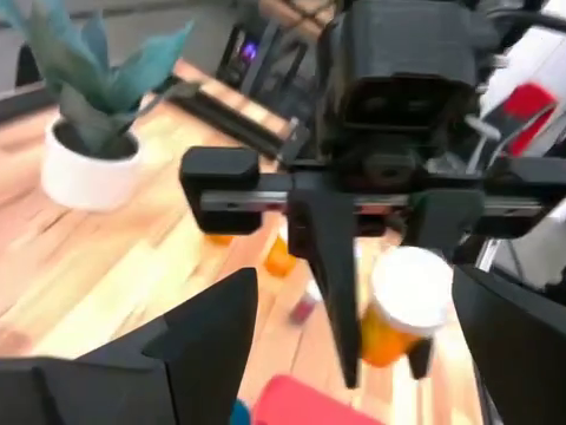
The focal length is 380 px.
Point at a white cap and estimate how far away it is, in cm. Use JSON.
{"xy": [413, 275], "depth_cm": 11.9}
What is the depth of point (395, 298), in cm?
11.4
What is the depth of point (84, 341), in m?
0.338
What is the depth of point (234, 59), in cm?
267.9
